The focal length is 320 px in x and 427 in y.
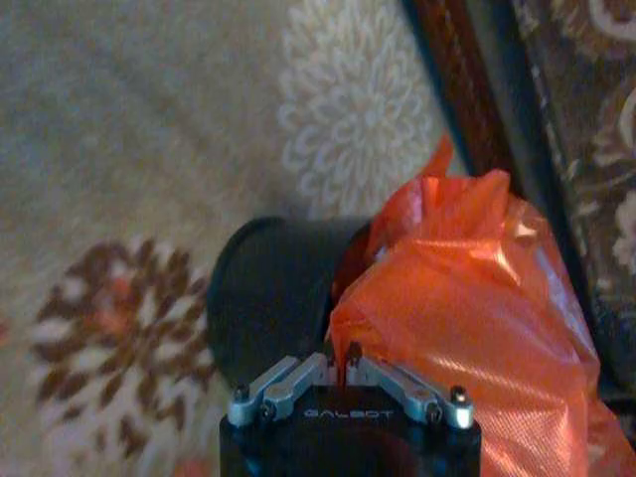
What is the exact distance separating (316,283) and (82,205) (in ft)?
0.96

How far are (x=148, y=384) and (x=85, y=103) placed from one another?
270mm

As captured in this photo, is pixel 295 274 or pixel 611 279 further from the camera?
pixel 611 279

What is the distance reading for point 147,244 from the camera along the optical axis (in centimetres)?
41.9

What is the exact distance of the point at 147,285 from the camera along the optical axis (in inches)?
16.54

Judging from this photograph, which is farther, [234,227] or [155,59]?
[234,227]

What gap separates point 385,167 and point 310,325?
48.0 centimetres

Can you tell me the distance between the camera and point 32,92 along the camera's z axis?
1.140 feet

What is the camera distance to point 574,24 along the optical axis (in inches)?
17.95

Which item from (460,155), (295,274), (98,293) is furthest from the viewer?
(460,155)

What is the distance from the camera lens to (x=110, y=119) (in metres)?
0.39

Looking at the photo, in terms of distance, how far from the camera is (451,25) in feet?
2.04

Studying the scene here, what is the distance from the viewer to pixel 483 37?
617mm

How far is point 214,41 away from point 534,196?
739 millimetres

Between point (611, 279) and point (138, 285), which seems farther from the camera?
point (611, 279)

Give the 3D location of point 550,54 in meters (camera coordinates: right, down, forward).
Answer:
(0.347, -0.216, 0.489)

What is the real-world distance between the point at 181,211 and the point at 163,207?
23 millimetres

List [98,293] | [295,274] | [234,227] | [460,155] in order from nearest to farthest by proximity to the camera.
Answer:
[295,274] → [98,293] → [234,227] → [460,155]

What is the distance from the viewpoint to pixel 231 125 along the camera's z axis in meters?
0.49

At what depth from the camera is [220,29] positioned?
47.5 centimetres

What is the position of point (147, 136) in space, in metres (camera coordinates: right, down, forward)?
(-0.227, -0.104, 0.417)

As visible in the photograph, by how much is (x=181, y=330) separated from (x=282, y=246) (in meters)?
0.18

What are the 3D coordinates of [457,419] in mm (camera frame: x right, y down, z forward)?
(52, 51, 124)
